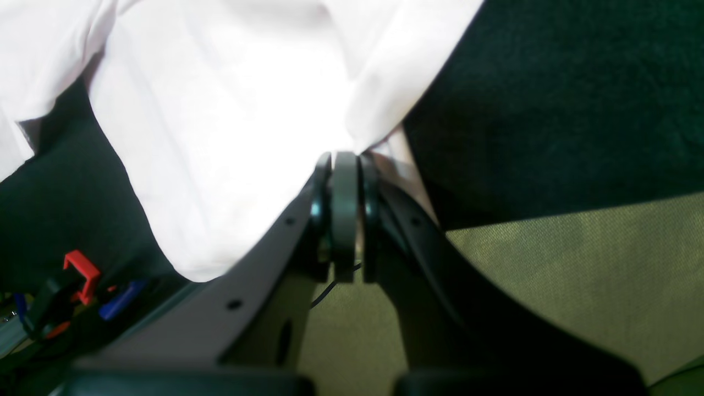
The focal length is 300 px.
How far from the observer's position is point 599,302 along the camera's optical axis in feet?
2.76

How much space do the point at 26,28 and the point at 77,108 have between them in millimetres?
43

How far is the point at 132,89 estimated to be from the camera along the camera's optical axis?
14.5 centimetres

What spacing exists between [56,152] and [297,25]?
0.632 ft

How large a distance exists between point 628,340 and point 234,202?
1.18 metres

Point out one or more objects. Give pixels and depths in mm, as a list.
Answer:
- T-shirt (220, 110): 132 mm

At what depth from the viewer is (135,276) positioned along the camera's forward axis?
218 mm

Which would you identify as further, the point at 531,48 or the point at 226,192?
the point at 226,192

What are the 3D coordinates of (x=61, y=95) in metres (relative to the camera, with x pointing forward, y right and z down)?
(0.166, -0.163, -0.058)

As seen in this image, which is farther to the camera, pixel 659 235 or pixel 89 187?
pixel 659 235

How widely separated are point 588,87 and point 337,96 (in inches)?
3.00

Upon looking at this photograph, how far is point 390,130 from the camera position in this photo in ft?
0.33

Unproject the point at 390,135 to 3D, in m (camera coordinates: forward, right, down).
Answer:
(0.103, 0.013, -0.021)

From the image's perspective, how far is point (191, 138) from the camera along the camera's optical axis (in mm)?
144

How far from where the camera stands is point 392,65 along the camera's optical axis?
0.10 meters

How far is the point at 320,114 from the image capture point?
0.377 feet

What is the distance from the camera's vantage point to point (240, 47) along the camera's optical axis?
116 millimetres

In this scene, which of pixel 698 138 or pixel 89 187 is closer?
pixel 698 138
